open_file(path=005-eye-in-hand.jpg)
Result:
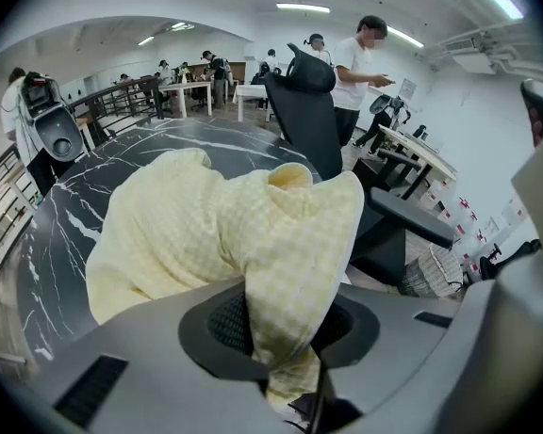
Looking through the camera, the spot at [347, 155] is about 8.4 feet away.
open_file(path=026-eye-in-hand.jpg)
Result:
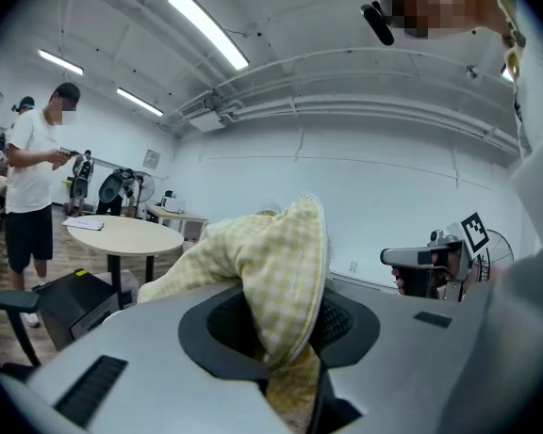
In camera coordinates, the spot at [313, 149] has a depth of 7.7 feet.
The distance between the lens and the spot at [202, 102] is 8.2 feet.
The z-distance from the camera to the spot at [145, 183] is 11.3 feet.
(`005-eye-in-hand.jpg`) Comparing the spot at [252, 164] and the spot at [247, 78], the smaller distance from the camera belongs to the spot at [252, 164].
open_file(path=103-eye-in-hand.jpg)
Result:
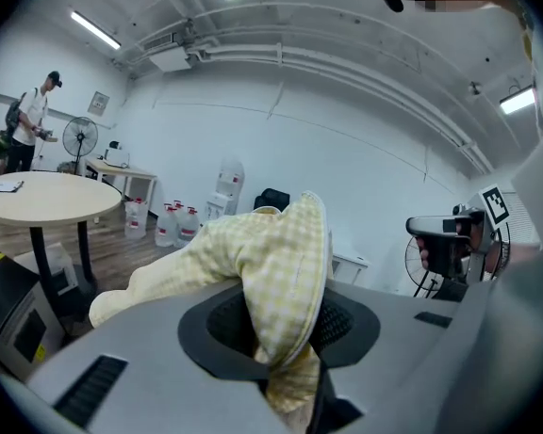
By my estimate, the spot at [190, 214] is 6.7 feet from the camera.
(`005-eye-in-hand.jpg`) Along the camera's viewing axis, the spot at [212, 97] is 11.4 feet out.
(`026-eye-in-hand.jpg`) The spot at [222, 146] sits 11.6 feet from the camera.
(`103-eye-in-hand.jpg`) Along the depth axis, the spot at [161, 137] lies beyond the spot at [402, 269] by 1.9 feet.
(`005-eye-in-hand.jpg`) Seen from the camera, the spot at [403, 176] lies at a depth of 3.4 feet.
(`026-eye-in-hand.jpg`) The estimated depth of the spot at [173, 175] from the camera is 15.3 feet.
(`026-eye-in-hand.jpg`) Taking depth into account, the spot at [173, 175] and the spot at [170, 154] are 3.5 feet apart.
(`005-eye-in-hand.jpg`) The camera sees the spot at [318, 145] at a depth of 2.0 feet.
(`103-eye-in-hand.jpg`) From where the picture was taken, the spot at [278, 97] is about 6.2 feet away.
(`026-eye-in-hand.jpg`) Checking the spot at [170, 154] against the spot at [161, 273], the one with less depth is the spot at [161, 273].
